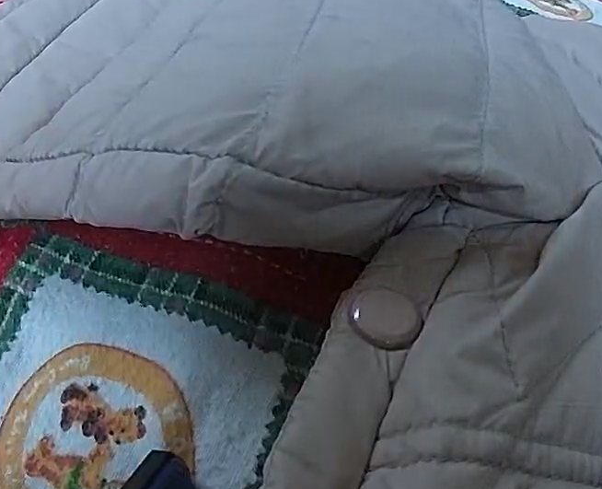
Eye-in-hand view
Prompt: Not the pixel distance, the real one: how far is point <483, 38> from point <416, 185>?
Response: 7.0 centimetres

Prompt: need distance point <518, 435> to point <200, 321>
Response: 7.4 centimetres

Prompt: So is point <209, 74> further from the camera than 30 centimetres, would you say? Reply YES or NO.
Response: NO

Prompt: Estimate how far point <209, 74> lies from point <399, 39> in the physical scene.
Response: 5.8 centimetres

